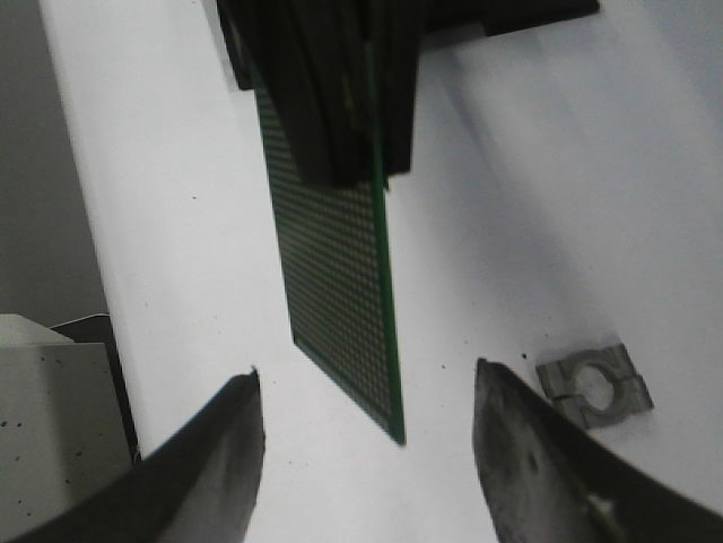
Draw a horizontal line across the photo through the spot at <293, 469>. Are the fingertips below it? nope
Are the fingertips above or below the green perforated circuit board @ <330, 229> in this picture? below
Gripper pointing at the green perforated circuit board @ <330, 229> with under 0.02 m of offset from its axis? nope
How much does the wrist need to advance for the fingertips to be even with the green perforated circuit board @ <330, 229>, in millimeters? 25 mm
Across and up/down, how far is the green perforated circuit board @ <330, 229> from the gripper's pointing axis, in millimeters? 10 mm left, 32 mm up
